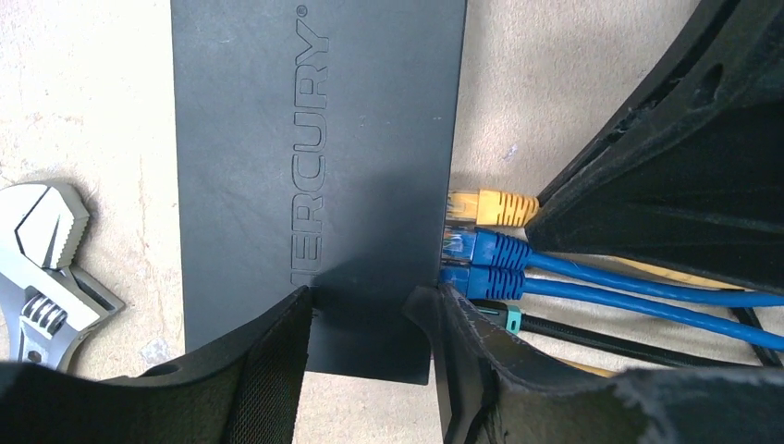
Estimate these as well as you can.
How much more must the gripper move forward for its fingers to be level with the yellow plug near <488, 207>, in mm? Tell me briefly.
Answer: Roughly 21 millimetres.
lateral offset of the yellow plug near <488, 207> from the gripper fingers, in mm? Tell me briefly.
Answer: Just about 41 millimetres right.
